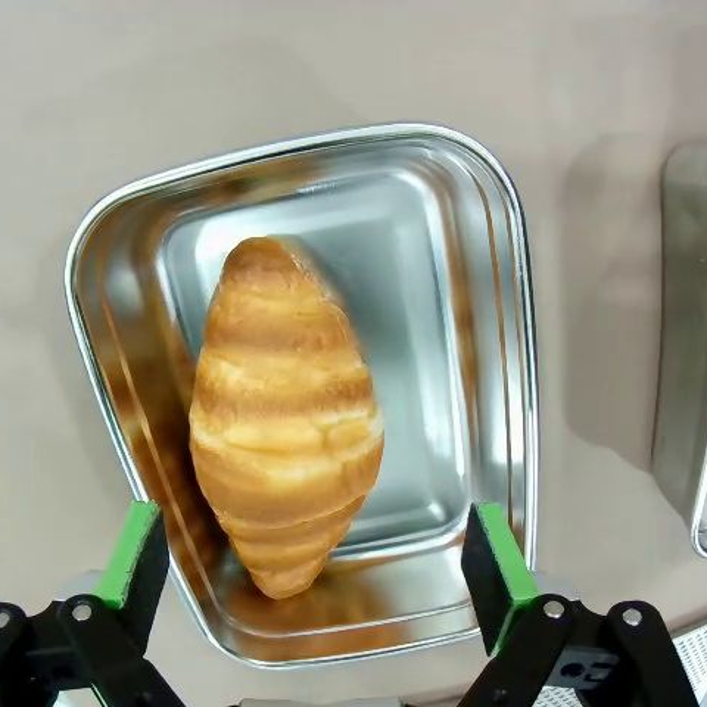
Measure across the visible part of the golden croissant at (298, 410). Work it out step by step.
Actual size ≈ 6.5 cm
Edge pixels: (189, 439), (373, 391)
Size in pixels = √((373 − 189)² + (439 − 391)²) = 190 px
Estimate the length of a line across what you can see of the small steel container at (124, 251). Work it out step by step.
Actual size ≈ 12.9 cm
Edge pixels: (113, 439), (535, 364)
Size in pixels = √((535 − 113)² + (439 − 364)²) = 429 px
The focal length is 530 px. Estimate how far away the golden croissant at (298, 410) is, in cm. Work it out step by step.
Distance = focal length × actual size / size in pixels = 530 × 6.5 / 190 = 18.1 cm
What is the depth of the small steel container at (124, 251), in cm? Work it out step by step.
Distance = focal length × actual size / size in pixels = 530 × 12.9 / 429 = 15.9 cm
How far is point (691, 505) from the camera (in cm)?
17.6
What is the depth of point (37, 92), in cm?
16.8
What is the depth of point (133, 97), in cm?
17.0
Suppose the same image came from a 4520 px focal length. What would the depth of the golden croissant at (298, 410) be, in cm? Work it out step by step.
Distance = focal length × actual size / size in pixels = 4520 × 6.5 / 190 = 154.6 cm
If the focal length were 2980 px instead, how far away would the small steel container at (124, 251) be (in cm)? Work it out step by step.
Distance = focal length × actual size / size in pixels = 2980 × 12.9 / 429 = 89.6 cm
